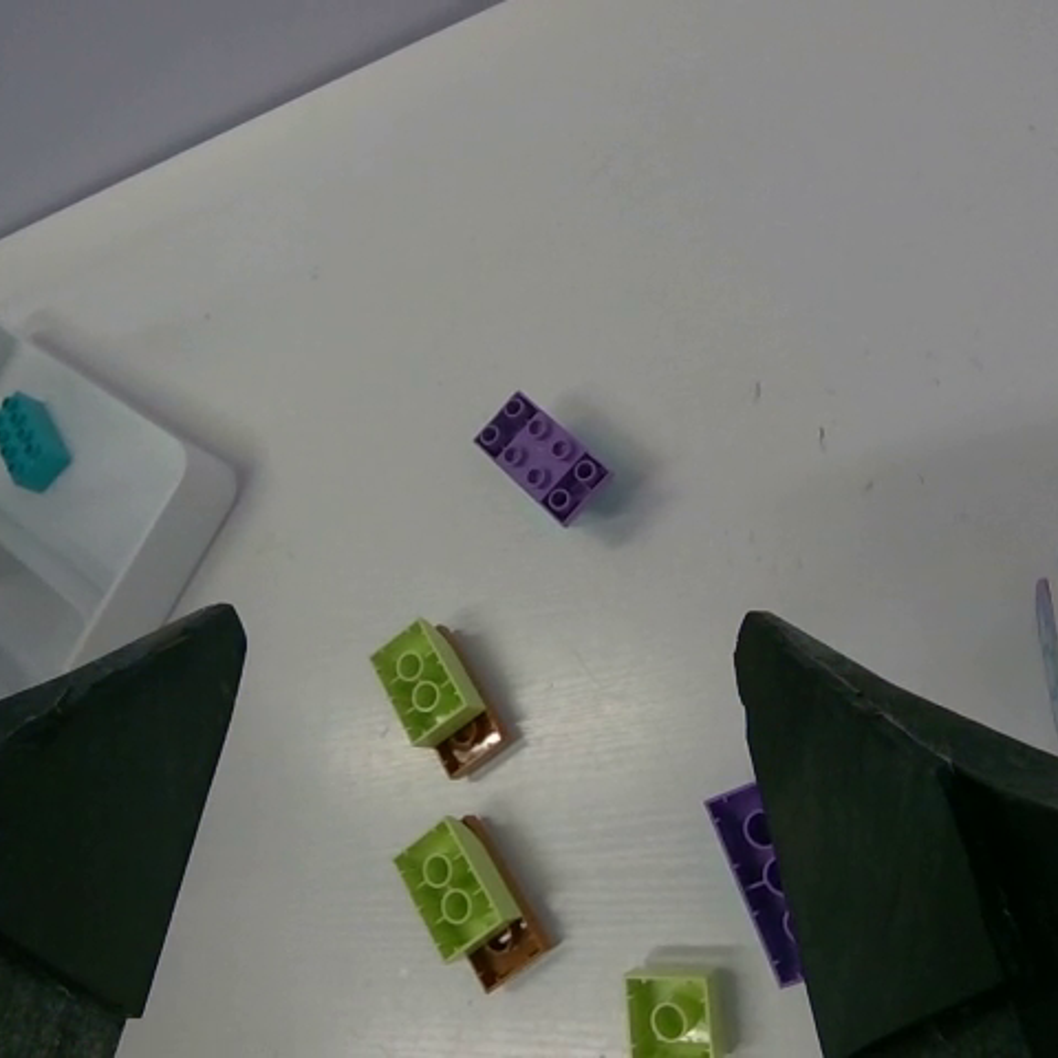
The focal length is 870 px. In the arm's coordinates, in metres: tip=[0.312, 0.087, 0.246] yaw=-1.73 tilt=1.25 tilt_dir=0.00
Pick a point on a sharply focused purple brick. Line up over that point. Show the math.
Sharply focused purple brick: pixel (554, 468)
Spot straight below the gripper: (754, 745)
Error right in the picture: about -0.067 m
Error up in the picture: about 0.115 m
Picture right, in the arm's axes = (cos(yaw), sin(yaw)) = (cos(-1.73), sin(-1.73)) = (-0.159, -0.987)
Picture up, in the arm's axes = (-sin(yaw), cos(yaw)) = (0.987, -0.159)
Move = error right * picture right + error up * picture up = -0.067 * (-0.159, -0.987) + 0.115 * (0.987, -0.159) = (0.124, 0.048) m
Goal = tip + move = (0.312, 0.087) + (0.124, 0.048) = (0.436, 0.135) m
Length of the move = sqrt(0.124^2 + 0.048^2) = 0.133 m
Lined up before the move (within 0.02 m)? 0.133 >= 0.02, so no
